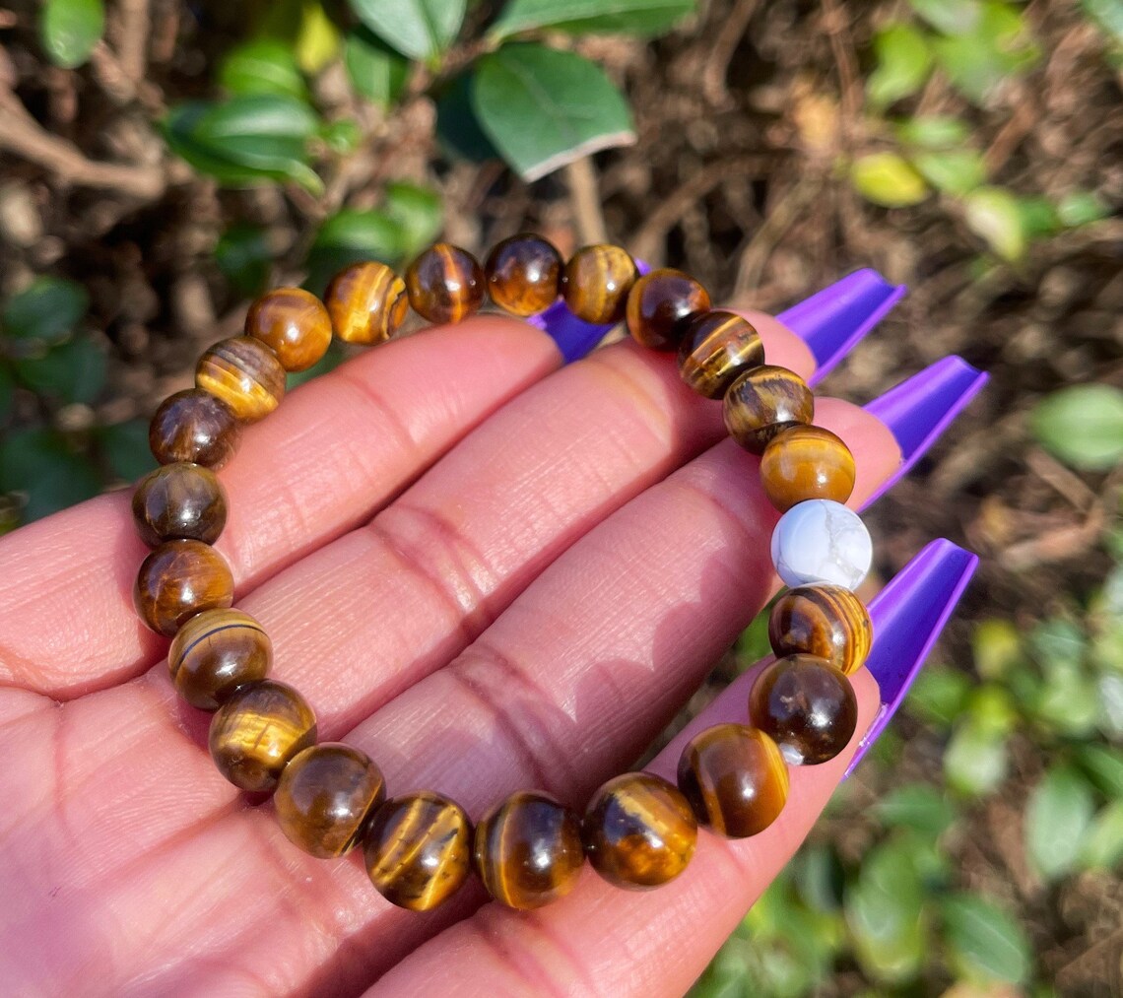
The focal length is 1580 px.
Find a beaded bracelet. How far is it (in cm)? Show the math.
Pixel: (520, 824)
Edge pixels: (138, 526), (868, 650)
Apparent size = √((868 - 138)² + (650 - 526)²) = 740 px
True size ≈ 5.8 cm
Depth = focal length · true size / apparent size = 1580 · 5.8 / 740 = 12.4 cm
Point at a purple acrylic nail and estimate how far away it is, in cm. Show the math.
Pixel: (912, 626)
Edge pixels: (844, 778), (948, 540)
Apparent size = √((948 - 844)² + (778 - 540)²) = 260 px
True size ≈ 2.1 cm
Depth = focal length · true size / apparent size = 1580 · 2.1 / 260 = 12.8 cm
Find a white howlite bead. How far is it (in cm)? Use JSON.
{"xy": [821, 545], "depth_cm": 12.4}
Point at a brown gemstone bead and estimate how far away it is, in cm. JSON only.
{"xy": [639, 831], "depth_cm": 11.2}
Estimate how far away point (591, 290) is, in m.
0.15
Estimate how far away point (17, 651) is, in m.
0.12
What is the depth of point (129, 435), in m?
0.15
